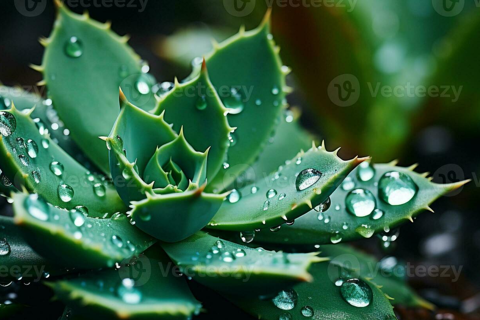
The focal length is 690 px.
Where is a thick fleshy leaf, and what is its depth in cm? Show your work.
Pixel: (364, 205)
Opposite edges: (260, 241), (465, 181)
Size in the image = √((465 - 260)² + (241 - 181)²) = 214 px
Actual size ≈ 4.8 cm
Distance from the camera = focal length × actual size / size in the image = 690 × 4.8 / 214 = 15.5 cm
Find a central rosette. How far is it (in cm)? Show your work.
Pixel: (160, 175)
Opposite edges: (120, 96), (192, 232)
Size in the image = √((192 - 120)² + (232 - 96)²) = 154 px
Actual size ≈ 3.4 cm
Distance from the camera = focal length × actual size / size in the image = 690 × 3.4 / 154 = 15.2 cm
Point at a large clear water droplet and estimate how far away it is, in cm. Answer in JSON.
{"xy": [396, 188], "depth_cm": 15.4}
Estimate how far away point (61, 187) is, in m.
0.149
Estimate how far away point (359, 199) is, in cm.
15.6
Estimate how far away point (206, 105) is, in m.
0.158
